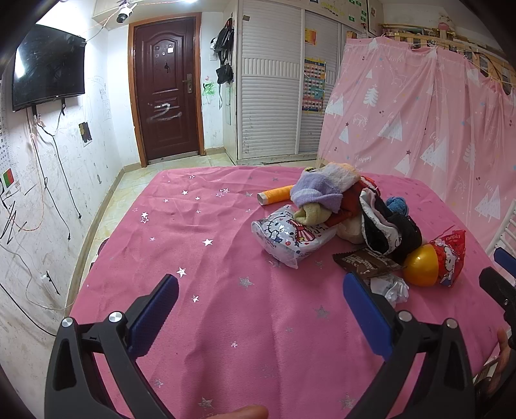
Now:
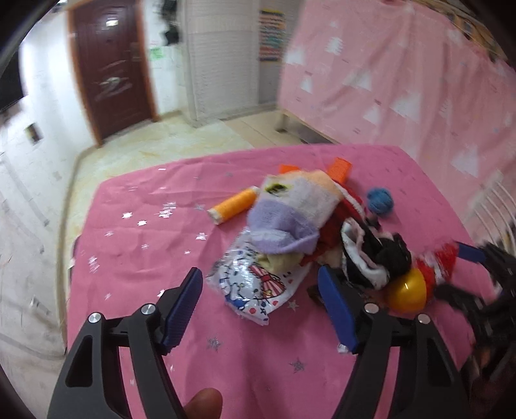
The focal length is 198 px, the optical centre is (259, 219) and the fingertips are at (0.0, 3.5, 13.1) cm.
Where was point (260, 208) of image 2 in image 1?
[300, 181]
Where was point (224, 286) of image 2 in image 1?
[266, 233]
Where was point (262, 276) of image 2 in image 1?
[298, 226]
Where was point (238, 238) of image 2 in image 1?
[280, 209]
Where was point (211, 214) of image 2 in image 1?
[259, 196]
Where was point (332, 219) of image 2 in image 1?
[353, 192]
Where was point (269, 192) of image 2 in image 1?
[307, 171]
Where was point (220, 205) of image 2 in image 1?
[267, 191]
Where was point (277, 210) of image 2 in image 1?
[313, 178]
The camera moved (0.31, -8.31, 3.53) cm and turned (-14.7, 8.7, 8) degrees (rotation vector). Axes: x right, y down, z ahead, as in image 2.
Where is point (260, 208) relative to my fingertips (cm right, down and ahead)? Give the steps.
Match in image 1: (300, 181)
Lens distortion: small
Without the rotation = (300, 181) rotated by (14.7, -8.7, -8) degrees = (262, 122)
Parallax in y = 122 − 208 = -86 px
Pixels from centre = 122 − 219 = -97 px
Depth = (focal length × move down − pixels from centre × move ahead) / parallax = (198 × (-8.31) − (-97) × 3.53) / (-86) = (-1645.38 − (-342.41)) / (-86) = -1302.97 / (-86) = 15.2 cm
Right of the camera = (x − centre x) × depth / focal length = (260 − 259) × 15.2 / 198 = 0.1 cm
Down from the camera = (y − centre y) × depth / focal length = (208 − 219) × 15.2 / 198 = -0.8 cm
Offset = (right, down, depth) − fingertips = (0.1, -0.8, 15.2) − (0.0, 3.5, 13.1) = (0.1, -4.3, 2.1) cm
Would closing now pinch that exact spot? no
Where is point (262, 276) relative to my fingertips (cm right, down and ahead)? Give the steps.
Match in image 1: (298, 226)
Lens distortion: small
Without the rotation = (298, 226) rotated by (14.7, -8.7, -8) degrees = (265, 171)
Parallax in y = 171 − 276 = -105 px
Pixels from centre = 171 − 219 = -48 px
Depth = (focal length × move down − pixels from centre × move ahead) / parallax = (198 × (-8.31) − (-48) × 3.53) / (-105) = (-1645.38 − (-169.44)) / (-105) = -1475.94 / (-105) = 14.1 cm
Right of the camera = (x − centre x) × depth / focal length = (262 − 259) × 14.1 / 198 = 0.2 cm
Down from the camera = (y − centre y) × depth / focal length = (276 − 219) × 14.1 / 198 = 4.1 cm
Offset = (right, down, depth) − fingertips = (0.2, 4.1, 14.1) − (0.0, 3.5, 13.1) = (0.2, 0.6, 1.0) cm
Would closing now pinch that exact spot? maybe
